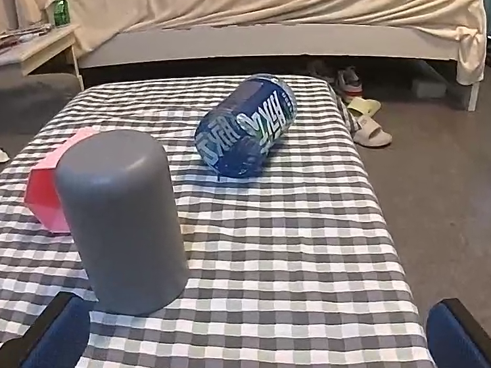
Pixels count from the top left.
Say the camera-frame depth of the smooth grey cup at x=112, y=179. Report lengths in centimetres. 20.2 centimetres
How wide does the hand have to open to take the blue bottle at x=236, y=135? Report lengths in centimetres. 6.2 centimetres
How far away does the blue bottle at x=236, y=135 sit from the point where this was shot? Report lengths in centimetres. 35.1 centimetres
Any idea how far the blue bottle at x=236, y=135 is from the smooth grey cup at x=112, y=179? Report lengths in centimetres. 16.4 centimetres
